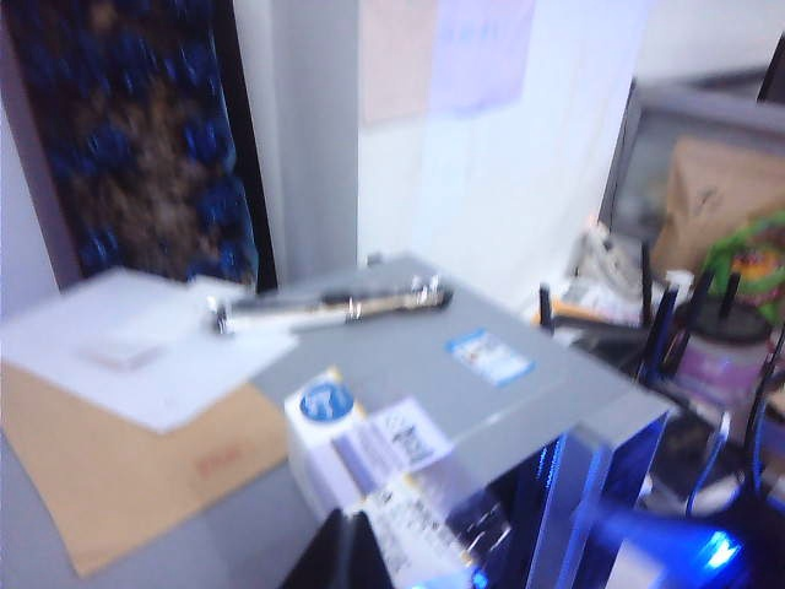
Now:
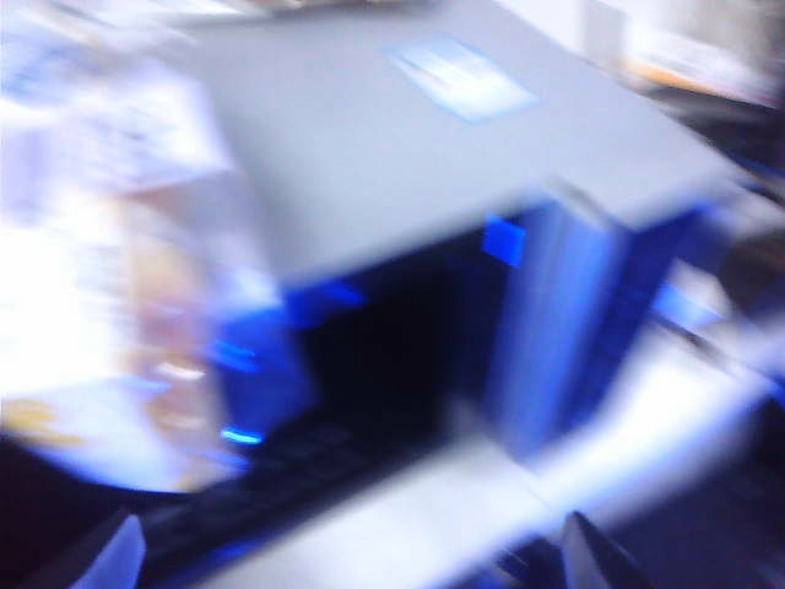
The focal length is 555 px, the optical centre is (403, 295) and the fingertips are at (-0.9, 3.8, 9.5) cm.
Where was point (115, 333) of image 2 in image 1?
[448, 546]
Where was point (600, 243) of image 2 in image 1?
[599, 459]
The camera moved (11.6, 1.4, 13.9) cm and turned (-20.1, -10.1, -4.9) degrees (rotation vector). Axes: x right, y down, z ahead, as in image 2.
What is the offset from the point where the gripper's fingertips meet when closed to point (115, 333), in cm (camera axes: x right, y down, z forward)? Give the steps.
Match in image 1: (448, 546)
Lens distortion: small
Without the rotation = (448, 546) rotated by (20.1, 10.1, 4.9) degrees = (529, 346)
Disparity in x = 529 − 115 = 414 px
Pixels from centre = 529 − 403 = 126 px
Depth = (focal length × move right − pixels from centre × move ahead) ÷ disparity = (555 × 11.6 − 126 × 13.9) ÷ 414 = (6438 − 1751.4) ÷ 414 = 4686.6 ÷ 414 = 11.3 cm
Right of the camera = (x − centre x) × depth ÷ focal length = (115 − 403) × 11.3 ÷ 555 = -5.9 cm
Down from the camera = (y − centre y) × depth ÷ focal length = (333 − 295) × 11.3 ÷ 555 = 0.8 cm
From the fingertips = (right, down, depth) − fingertips = (-5.9, 0.8, 11.3) − (-0.9, 3.8, 9.5) = (-5.0, -3.0, 1.8) cm
Between the fingers? no
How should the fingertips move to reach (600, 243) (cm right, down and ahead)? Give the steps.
Match in image 1: (599, 459)
Lens distortion: small
Without the rotation = (599, 459) rotated by (20.1, 10.1, 4.9) degrees = (698, 285)
Disparity in x = 698 − 600 = 98 px
Pixels from centre = 698 − 403 = 295 px
Depth = (focal length × move right − pixels from centre × move ahead) ÷ disparity = (555 × 11.6 − 295 × 13.9) ÷ 98 = (6438 − 4100.5) ÷ 98 = 2337.5 ÷ 98 = 23.9 cm
Right of the camera = (x − centre x) × depth ÷ focal length = (600 − 403) × 23.9 ÷ 555 = 8.5 cm
Down from the camera = (y − centre y) × depth ÷ focal length = (243 − 295) × 23.9 ÷ 555 = -2.2 cm
From the fingertips = (right, down, depth) − fingertips = (8.5, -2.2, 23.9) − (-0.9, 3.8, 9.5) = (9.4, -6.0, 14.4) cm
Between the fingers? no
